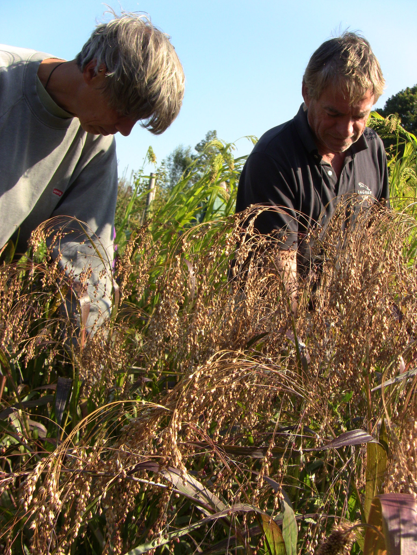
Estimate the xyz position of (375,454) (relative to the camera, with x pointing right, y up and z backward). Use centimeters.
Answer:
(34, -36, -91)

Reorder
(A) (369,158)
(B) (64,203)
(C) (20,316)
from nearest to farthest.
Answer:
(C) (20,316), (B) (64,203), (A) (369,158)

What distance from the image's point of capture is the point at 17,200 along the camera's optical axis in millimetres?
2156

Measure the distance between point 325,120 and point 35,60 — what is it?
1524 millimetres

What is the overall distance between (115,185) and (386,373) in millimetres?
1911

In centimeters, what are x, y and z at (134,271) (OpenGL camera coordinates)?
(-33, 3, -201)

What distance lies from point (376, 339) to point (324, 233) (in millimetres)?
463

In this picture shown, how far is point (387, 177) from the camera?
300cm

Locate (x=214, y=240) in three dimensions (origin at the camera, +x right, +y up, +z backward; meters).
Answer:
(0.02, 0.12, -1.50)

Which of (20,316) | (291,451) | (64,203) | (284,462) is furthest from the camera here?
(64,203)

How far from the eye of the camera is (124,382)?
6.03ft

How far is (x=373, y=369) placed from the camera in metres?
1.15

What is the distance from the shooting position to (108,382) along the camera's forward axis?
1.61 m

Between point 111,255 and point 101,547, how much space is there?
152 centimetres

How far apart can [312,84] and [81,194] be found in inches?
55.6

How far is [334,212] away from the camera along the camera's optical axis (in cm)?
156

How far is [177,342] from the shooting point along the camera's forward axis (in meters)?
1.44

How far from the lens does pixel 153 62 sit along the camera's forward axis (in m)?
1.89

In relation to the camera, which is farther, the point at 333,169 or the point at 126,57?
the point at 333,169

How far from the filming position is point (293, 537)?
89 cm

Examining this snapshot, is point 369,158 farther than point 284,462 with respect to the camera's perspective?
Yes

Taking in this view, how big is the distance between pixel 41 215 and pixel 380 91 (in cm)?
194

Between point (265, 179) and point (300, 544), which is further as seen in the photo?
point (265, 179)
